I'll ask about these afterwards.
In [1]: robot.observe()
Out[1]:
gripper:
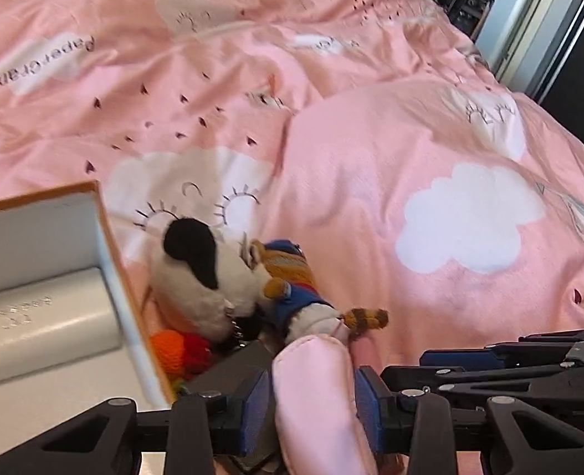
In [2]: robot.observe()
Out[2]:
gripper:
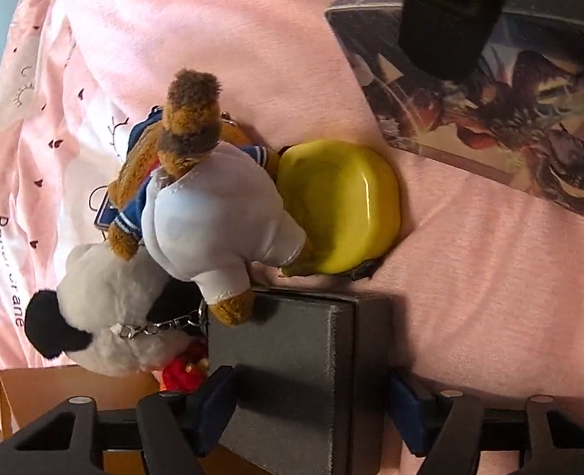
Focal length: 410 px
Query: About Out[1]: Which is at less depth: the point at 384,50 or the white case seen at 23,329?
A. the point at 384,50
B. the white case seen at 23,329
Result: B
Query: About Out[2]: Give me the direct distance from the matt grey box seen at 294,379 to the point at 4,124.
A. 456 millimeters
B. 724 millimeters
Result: B
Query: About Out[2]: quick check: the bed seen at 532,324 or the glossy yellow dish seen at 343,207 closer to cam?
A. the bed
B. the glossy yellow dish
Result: A
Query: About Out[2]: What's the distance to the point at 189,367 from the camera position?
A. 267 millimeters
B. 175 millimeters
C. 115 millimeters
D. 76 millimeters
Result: B
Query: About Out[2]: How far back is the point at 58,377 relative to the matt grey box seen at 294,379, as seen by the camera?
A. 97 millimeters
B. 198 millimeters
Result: A
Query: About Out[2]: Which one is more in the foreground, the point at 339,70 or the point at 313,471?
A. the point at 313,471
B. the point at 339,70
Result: A
